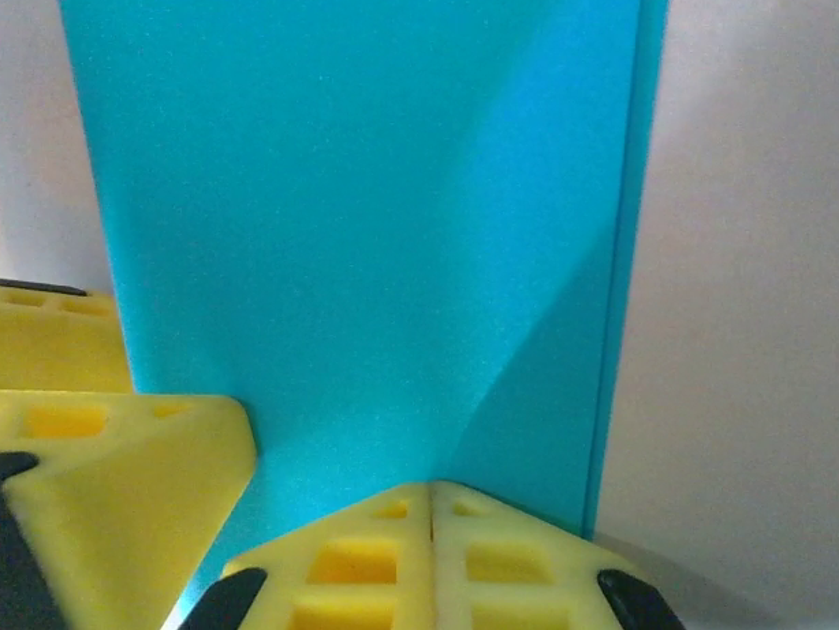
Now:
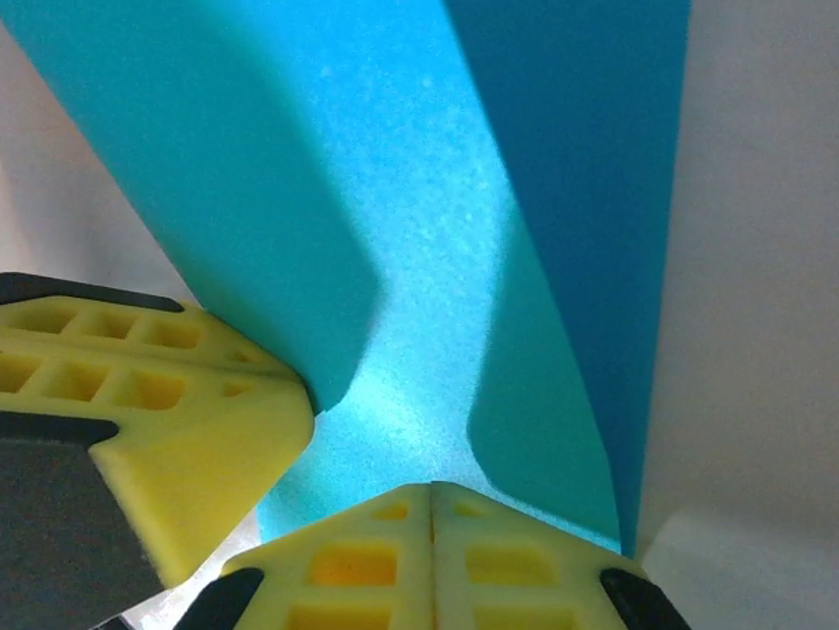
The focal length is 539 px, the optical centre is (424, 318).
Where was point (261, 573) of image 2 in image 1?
on the gripper
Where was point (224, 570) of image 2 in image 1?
on the gripper
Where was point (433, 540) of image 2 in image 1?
on the gripper
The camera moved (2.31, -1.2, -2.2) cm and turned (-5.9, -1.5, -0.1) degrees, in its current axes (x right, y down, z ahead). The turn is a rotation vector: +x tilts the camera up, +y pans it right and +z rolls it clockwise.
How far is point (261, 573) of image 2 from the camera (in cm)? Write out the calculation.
In image 1: it moves with the camera, so can't triangulate
Depth by eye ≈ 6.3 cm
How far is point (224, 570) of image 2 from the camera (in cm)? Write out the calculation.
In image 1: it moves with the camera, so can't triangulate
Depth by eye ≈ 6.3 cm
